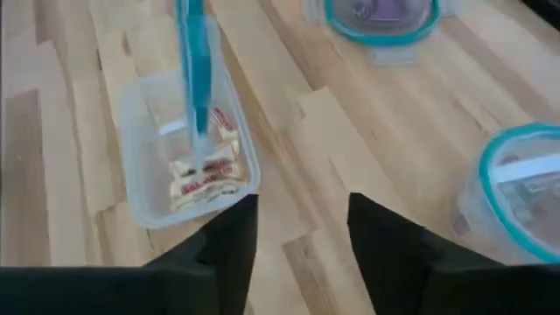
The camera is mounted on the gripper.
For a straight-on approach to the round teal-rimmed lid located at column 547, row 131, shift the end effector 18.8 cm to the right and 0.1 cm up.
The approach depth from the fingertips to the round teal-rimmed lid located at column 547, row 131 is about 10.6 cm.
